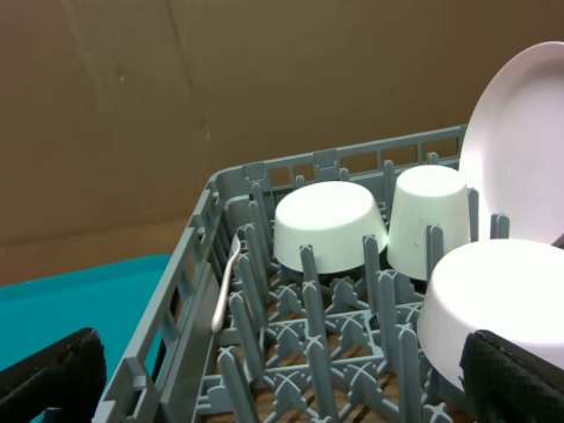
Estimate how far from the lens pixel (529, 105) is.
Relative to the camera, pixel (529, 105) sits at a depth of 35 cm.

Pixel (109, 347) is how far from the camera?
From the viewpoint of this photo, pixel (109, 347) is 38 cm away.

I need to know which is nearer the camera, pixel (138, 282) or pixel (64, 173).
Measured from the camera, the closer of pixel (138, 282) and pixel (64, 173) is pixel (138, 282).

